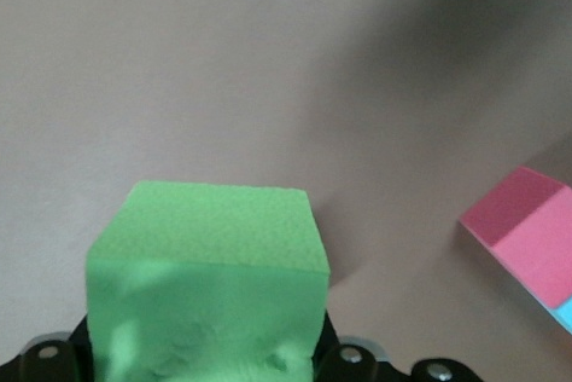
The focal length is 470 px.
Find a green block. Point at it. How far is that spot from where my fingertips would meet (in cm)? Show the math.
Where the fingertips would meet: pixel (212, 323), depth ≈ 16.4 cm
Green block: pixel (209, 275), depth ≈ 11.2 cm
Forward = object depth − fingertip depth = 11.2 − 16.4 = -5.2 cm
Right of the fingertips ≈ 0.3 cm
Down from the fingertips ≈ -3.2 cm
Straight-line distance = √(forward² + right² + down²) = √((-5.2)² + 0.3² + (-3.2)²) = 6.1 cm
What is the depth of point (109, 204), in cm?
37.5
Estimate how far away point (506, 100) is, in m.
0.336
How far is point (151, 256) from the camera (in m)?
0.113
